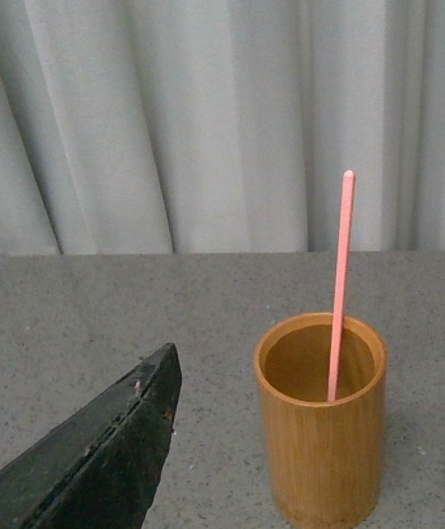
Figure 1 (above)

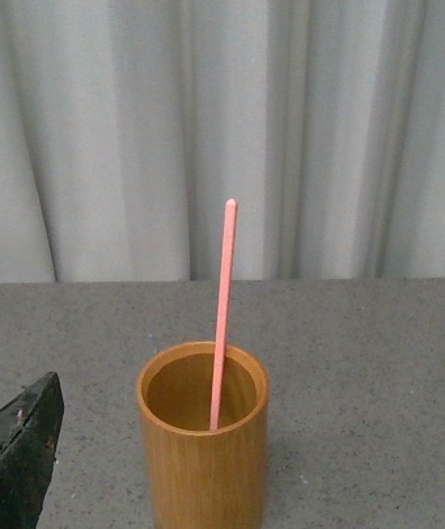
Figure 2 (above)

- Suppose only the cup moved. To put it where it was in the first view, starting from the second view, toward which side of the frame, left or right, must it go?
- Right.
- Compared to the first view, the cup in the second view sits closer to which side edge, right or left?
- Left.
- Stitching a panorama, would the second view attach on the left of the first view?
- No.
